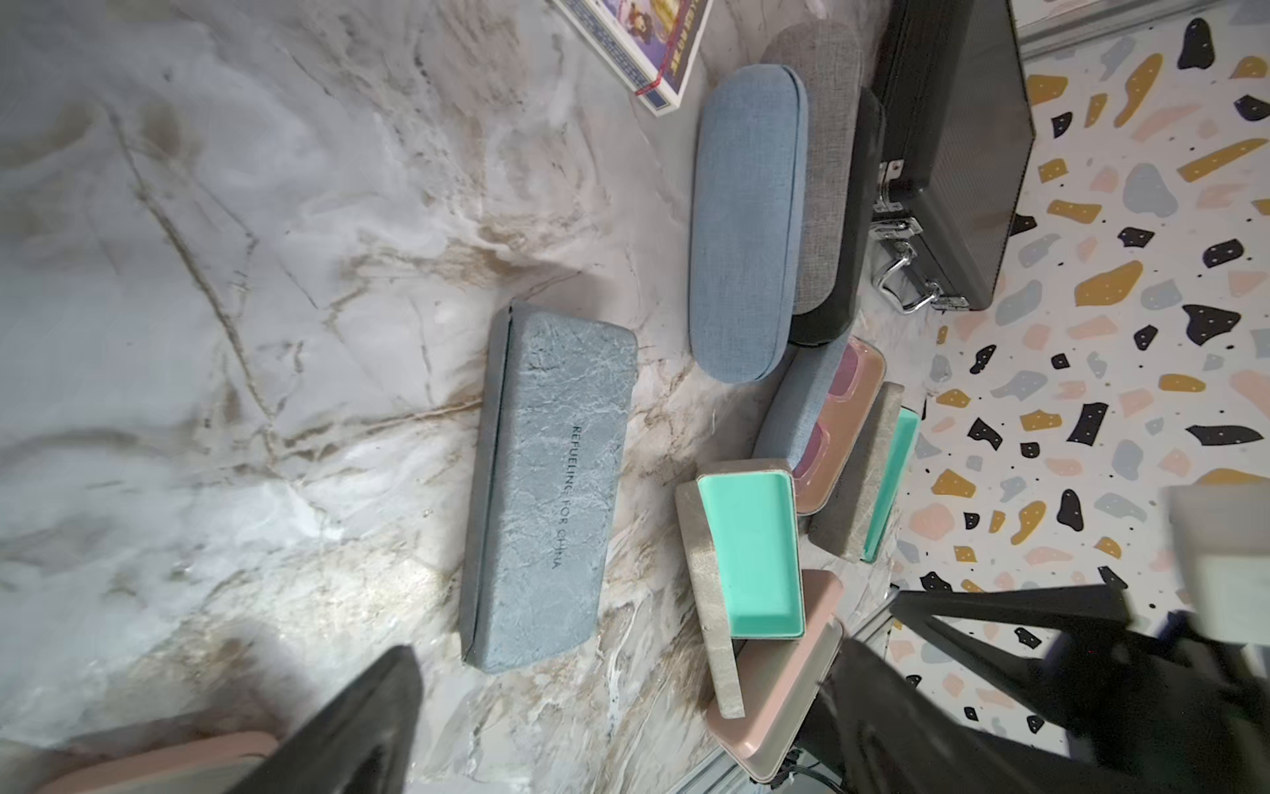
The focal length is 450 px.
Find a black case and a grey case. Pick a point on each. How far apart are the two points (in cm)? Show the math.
Black case: at (950, 87), depth ≈ 33.9 cm
Grey case: at (562, 362), depth ≈ 19.6 cm
Gap across the image ≈ 34.6 cm
Depth gap = 33.9 − 19.6 = 14.3 cm
Distance = √(gap across the image² + depth gap²) = √(34.6² + 14.3²) = 37.4 cm
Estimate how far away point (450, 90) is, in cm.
17.6
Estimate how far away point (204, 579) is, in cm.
15.5
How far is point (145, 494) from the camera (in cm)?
14.2
